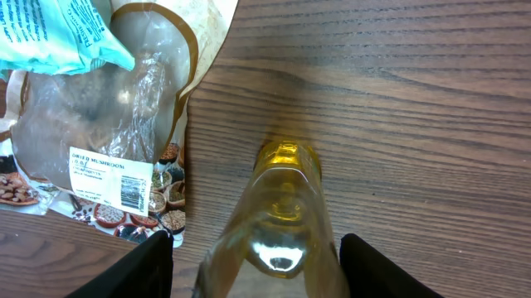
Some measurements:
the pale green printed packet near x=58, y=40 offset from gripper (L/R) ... Left: 10.6 centimeters.
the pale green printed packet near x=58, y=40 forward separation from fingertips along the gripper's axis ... 7.6 centimeters.
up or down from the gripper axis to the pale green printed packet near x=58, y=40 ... Up.
